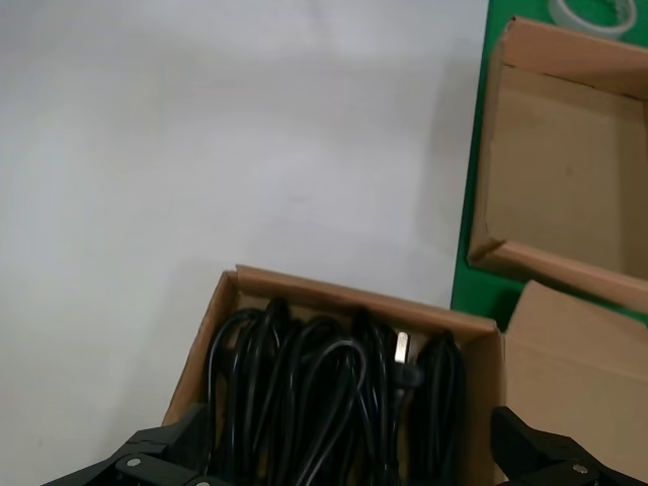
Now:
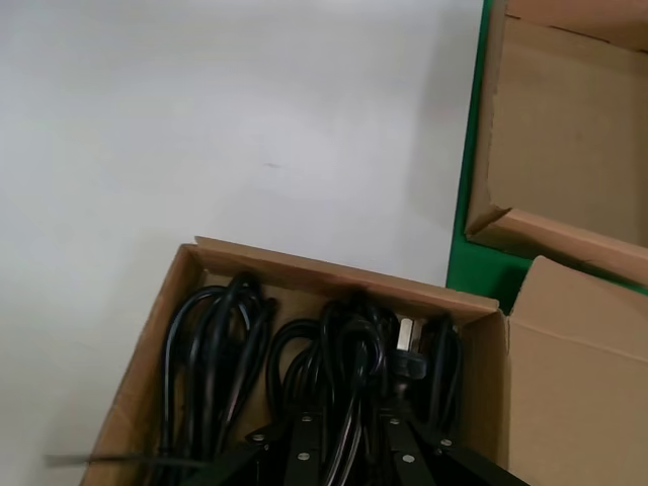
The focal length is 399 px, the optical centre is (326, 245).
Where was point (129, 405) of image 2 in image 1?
[180, 410]
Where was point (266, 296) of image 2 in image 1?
[293, 316]
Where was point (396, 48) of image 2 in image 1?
[404, 92]
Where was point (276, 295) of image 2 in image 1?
[301, 314]
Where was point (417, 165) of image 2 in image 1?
[424, 198]
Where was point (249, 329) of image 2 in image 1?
[279, 347]
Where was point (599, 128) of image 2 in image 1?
[587, 164]
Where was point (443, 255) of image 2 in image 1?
[448, 279]
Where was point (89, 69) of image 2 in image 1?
[134, 113]
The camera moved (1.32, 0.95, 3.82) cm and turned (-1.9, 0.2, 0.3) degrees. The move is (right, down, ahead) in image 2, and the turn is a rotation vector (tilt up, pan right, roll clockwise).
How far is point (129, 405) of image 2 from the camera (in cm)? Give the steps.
Same point in image 1: (180, 410)
Lens distortion: small
Corrected for the turn = (180, 410) rotated by (1.9, -0.2, -0.3) degrees = (181, 396)
Disparity in x = 181 - 129 = 52 px
Pixels from centre = 181 - 326 = -145 px
Depth = (focal length × move right - pixels from centre × move ahead) / disparity = (399 × 1.32 - (-145) × 3.82) / 52 = (526.68 - (-553.9)) / 52 = 1080.58 / 52 = 20.8 cm
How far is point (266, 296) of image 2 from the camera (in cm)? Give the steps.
Same point in image 1: (293, 316)
Lens distortion: small
Corrected for the turn = (293, 316) rotated by (1.9, -0.2, -0.3) degrees = (292, 303)
Disparity in x = 292 - 266 = 26 px
Pixels from centre = 292 - 326 = -34 px
Depth = (focal length × move right - pixels from centre × move ahead) / disparity = (399 × 1.32 - (-34) × 3.82) / 26 = (526.68 - (-129.88)) / 26 = 656.56 / 26 = 25.3 cm
